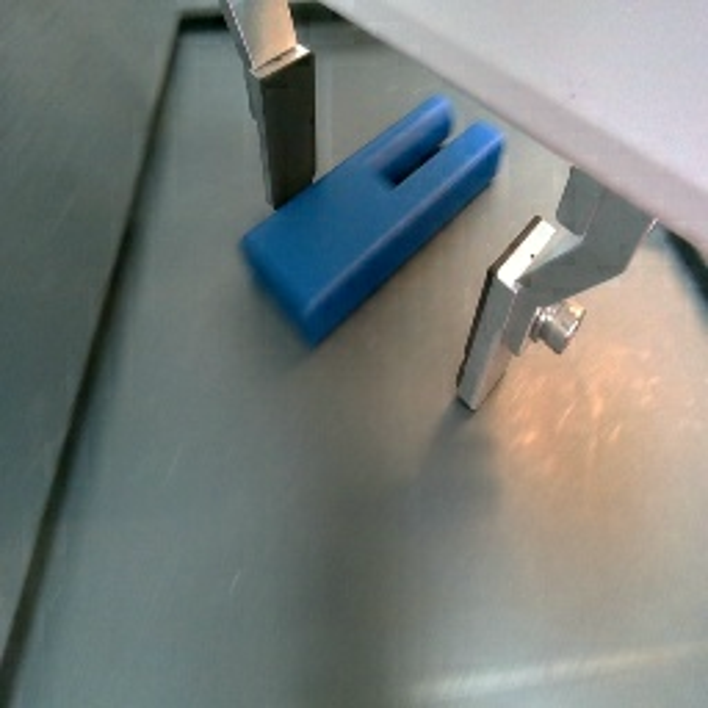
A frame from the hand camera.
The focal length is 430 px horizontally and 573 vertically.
Q1. How far away from the viewer does the point at (222, 427) sit in inches?
A1. 5.1 inches

Q2. Compare the depth of the point at (504, 479) and the point at (153, 322). Which is farther?
A2. The point at (153, 322)

Q3. how far is the point at (73, 128) from the point at (413, 371) in real life
Answer in inches.
A3. 5.4 inches

Q4. What's the distance to the point at (413, 371) from the camera position in inches?
A4. 5.4 inches

Q5. the point at (396, 363) further from lens than the point at (125, 687)
A5. Yes

Q6. what is distance of the point at (73, 128) to the camera
Answer in inches.
A6. 6.1 inches

